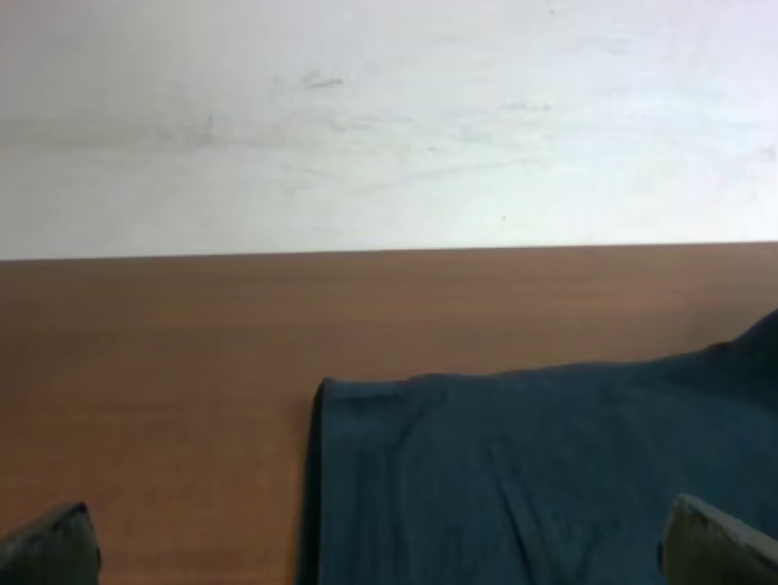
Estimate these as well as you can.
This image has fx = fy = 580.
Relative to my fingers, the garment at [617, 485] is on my right.
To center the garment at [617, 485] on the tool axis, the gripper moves 5.3 inches to the right and 6.1 inches down.
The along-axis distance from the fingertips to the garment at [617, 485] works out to 7.3 inches.
